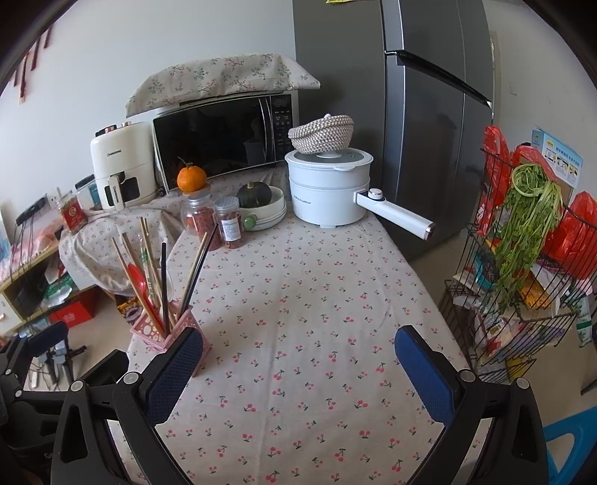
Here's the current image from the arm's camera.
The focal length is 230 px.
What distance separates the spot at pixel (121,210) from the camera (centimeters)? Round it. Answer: 55 centimeters
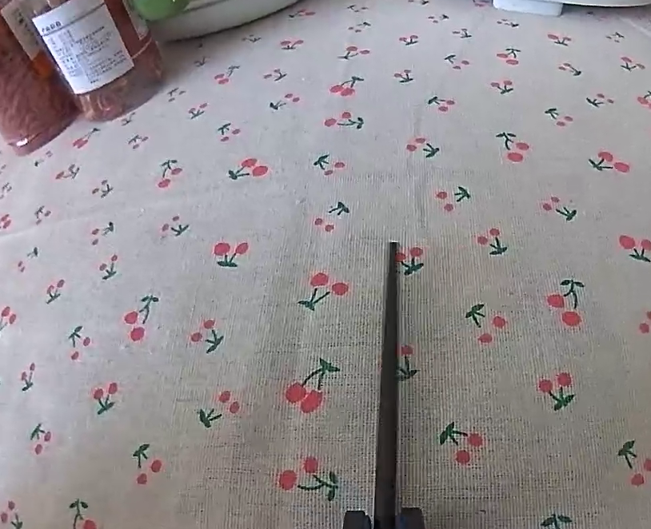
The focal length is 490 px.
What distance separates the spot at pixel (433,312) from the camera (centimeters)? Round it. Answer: 15 centimeters
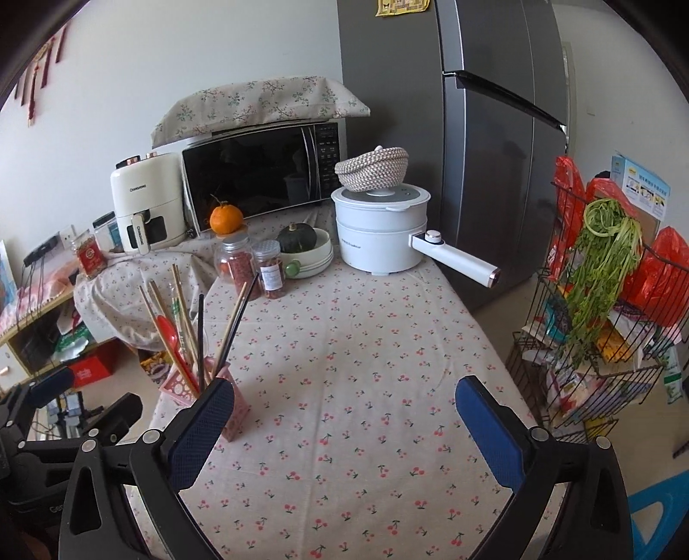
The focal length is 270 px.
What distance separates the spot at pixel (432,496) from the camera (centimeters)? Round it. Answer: 24 centimeters
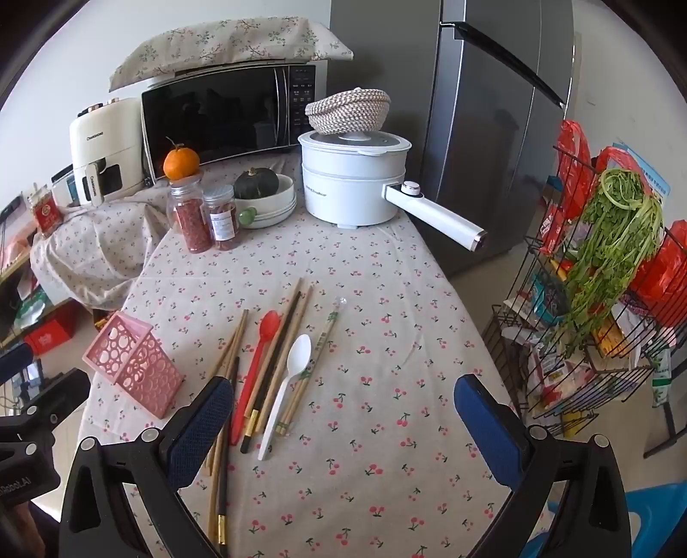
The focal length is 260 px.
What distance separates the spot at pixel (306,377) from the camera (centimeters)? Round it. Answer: 30 centimeters
